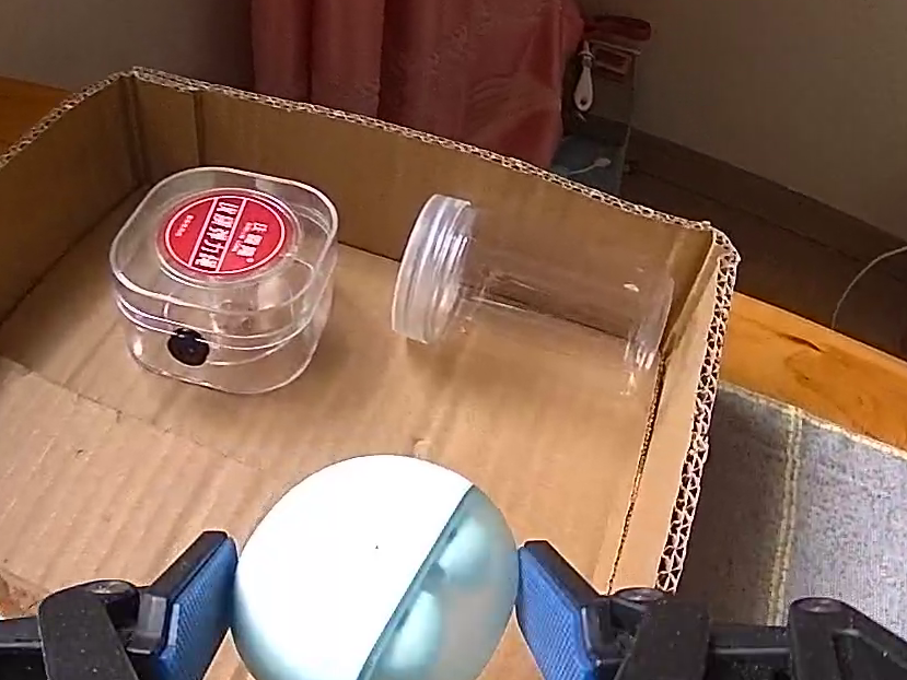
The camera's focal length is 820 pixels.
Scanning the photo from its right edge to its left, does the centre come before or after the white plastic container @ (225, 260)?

before

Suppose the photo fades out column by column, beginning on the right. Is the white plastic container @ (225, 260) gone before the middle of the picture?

no

